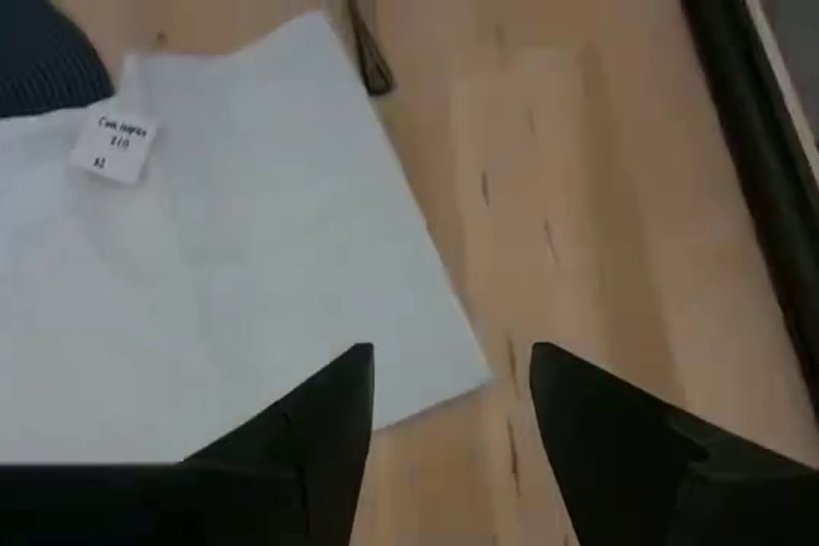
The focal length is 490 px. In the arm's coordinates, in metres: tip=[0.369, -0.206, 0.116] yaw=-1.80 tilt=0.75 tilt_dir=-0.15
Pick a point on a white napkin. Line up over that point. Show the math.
White napkin: at (187, 285)
Where the gripper would land: (447, 419)
Gap right in the picture ≈ -0.131 m
Gap up in the picture ≈ 0.066 m
Picture right, in the arm's axes = (cos(yaw), sin(yaw)) = (cos(-1.80), sin(-1.80)) = (-0.227, -0.974)
Picture up, in the arm's axes = (-sin(yaw), cos(yaw)) = (0.974, -0.227)
Move = gap right * picture right + gap up * picture up = -0.131 * (-0.227, -0.974) + 0.066 * (0.974, -0.227) = (0.094, 0.113) m
Goal = tip + move = (0.369, -0.206) + (0.094, 0.113) = (0.463, -0.093) m
Length of the move = sqrt(0.094^2 + 0.113^2) = 0.147 m
Lined up to begin with (within 0.02 m)? 0.147 >= 0.02, so no
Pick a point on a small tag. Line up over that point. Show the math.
Small tag: at (109, 152)
Where the gripper would land: (447, 419)
Gap right in the picture ≈ -0.192 m
Gap up in the picture ≈ 0.148 m
Picture right, in the arm's axes = (cos(yaw), sin(yaw)) = (cos(-1.80), sin(-1.80)) = (-0.227, -0.974)
Picture up, in the arm's axes = (-sin(yaw), cos(yaw)) = (0.974, -0.227)
Move = gap right * picture right + gap up * picture up = -0.192 * (-0.227, -0.974) + 0.148 * (0.974, -0.227) = (0.188, 0.153) m
Goal = tip + move = (0.369, -0.206) + (0.188, 0.153) = (0.557, -0.053) m
Length of the move = sqrt(0.188^2 + 0.153^2) = 0.242 m
Lined up to begin with (within 0.02 m)? 0.242 >= 0.02, so no
